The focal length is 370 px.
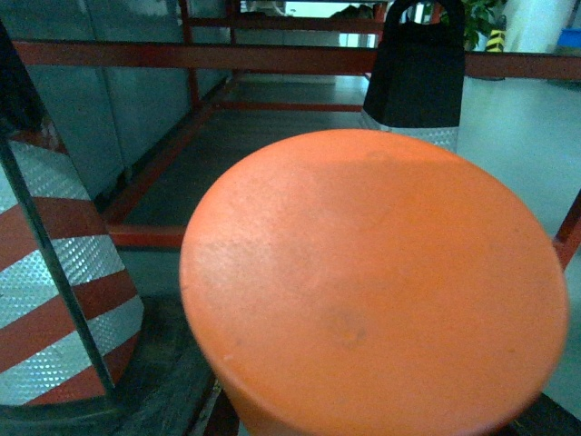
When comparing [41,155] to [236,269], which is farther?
[41,155]

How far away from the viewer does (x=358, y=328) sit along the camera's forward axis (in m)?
0.065

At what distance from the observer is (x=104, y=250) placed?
0.576 m

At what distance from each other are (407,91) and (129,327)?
0.576m

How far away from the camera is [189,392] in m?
0.069

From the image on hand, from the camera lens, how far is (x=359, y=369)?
6.2 centimetres

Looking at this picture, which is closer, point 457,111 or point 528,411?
point 528,411

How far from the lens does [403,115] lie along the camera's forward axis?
0.455 metres

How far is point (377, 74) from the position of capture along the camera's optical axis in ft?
1.648

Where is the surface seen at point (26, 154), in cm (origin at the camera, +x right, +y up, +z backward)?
(-31.6, 8.3, -42.5)

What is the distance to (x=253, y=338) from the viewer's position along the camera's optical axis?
6.5 cm

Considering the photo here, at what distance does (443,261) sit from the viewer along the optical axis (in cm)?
7.0

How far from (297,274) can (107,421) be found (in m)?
0.647

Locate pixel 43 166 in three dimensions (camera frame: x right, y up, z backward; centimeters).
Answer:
(-31.4, 7.3, -44.9)

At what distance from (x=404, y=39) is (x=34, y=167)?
474 mm

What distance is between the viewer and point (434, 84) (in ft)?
1.456

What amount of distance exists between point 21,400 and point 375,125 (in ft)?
2.121

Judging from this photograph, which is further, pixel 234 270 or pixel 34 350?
pixel 34 350

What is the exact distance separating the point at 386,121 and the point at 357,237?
423mm

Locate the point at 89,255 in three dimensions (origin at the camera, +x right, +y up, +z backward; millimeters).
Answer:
(-303, -44, -531)

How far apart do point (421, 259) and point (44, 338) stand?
0.586 metres
